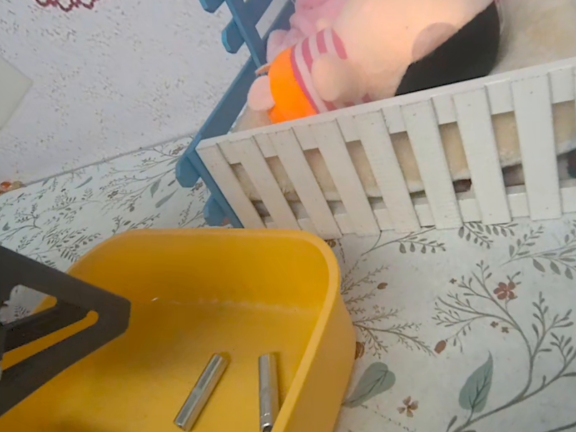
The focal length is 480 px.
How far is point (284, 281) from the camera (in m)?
0.331
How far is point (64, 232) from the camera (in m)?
0.587
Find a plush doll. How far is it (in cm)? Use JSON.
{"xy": [412, 34], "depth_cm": 30.3}
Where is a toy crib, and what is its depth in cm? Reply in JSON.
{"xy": [288, 177], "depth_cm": 35.5}
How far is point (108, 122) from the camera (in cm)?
71.0
